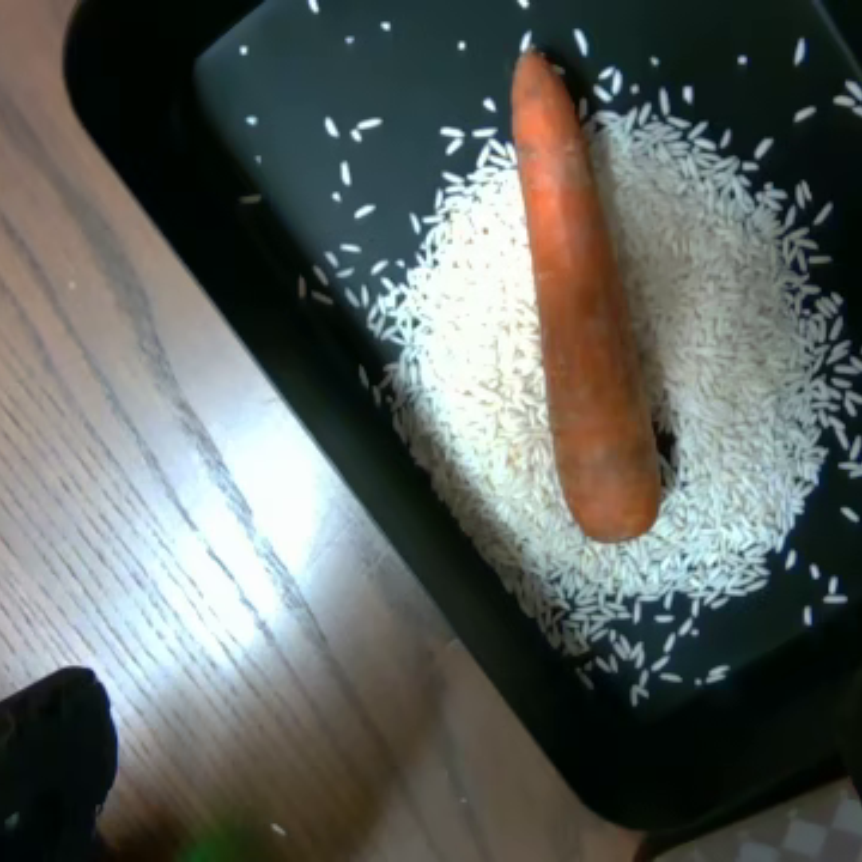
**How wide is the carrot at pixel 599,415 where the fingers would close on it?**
2.3cm

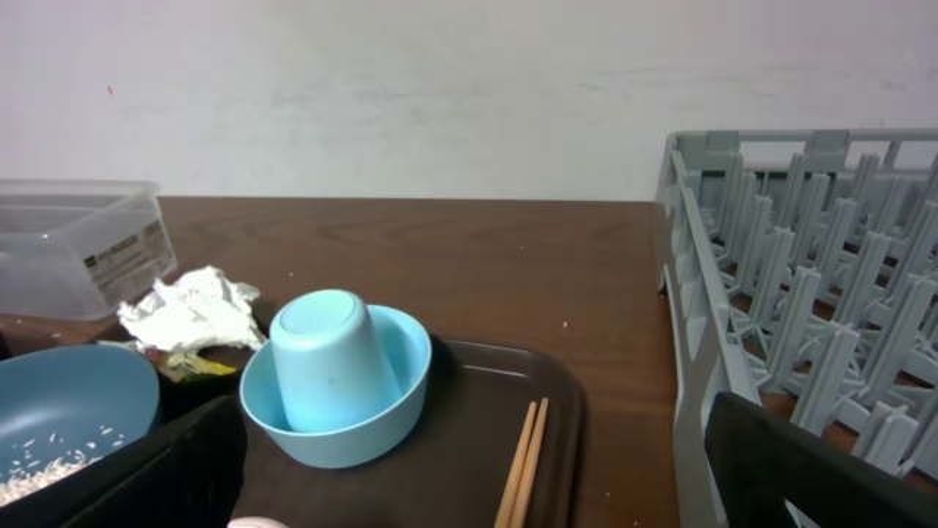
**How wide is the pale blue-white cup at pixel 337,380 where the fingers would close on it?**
6.0cm

